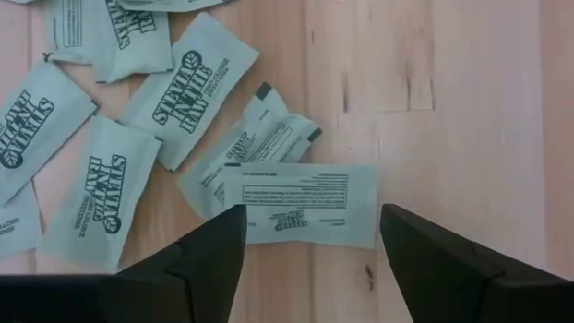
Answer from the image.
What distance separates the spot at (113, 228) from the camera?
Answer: 12.6 cm
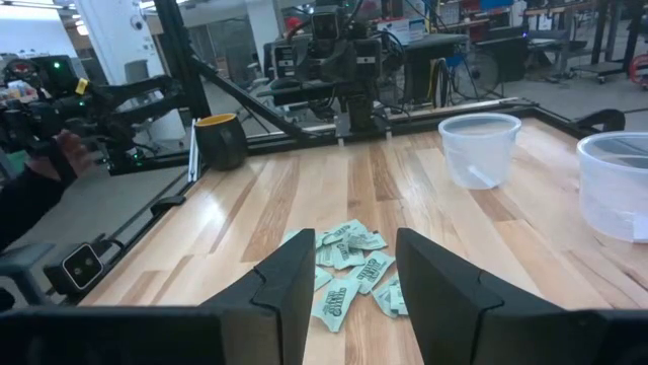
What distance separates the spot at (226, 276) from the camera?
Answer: 38.5 cm
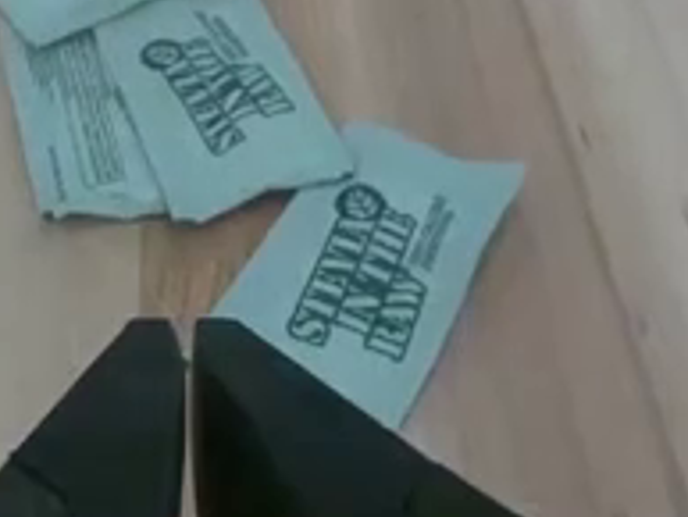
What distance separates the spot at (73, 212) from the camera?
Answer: 20.3 cm
